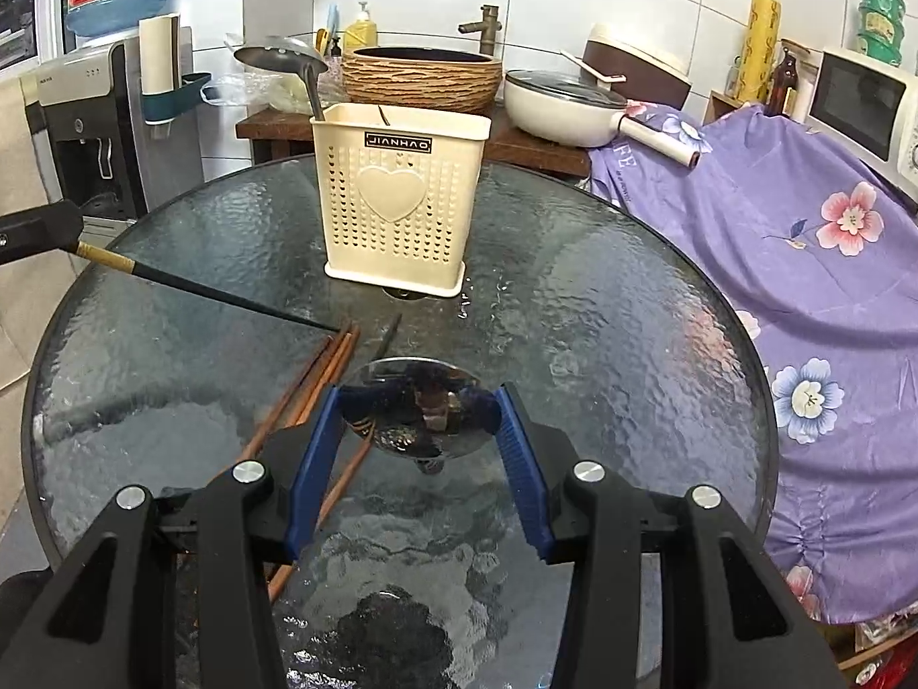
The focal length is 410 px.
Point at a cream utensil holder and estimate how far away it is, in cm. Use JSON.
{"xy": [400, 183], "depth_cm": 32.9}
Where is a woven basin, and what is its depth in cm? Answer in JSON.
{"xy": [448, 80], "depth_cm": 78.4}
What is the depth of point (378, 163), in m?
0.32
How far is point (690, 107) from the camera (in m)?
1.03
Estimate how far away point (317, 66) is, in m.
0.27
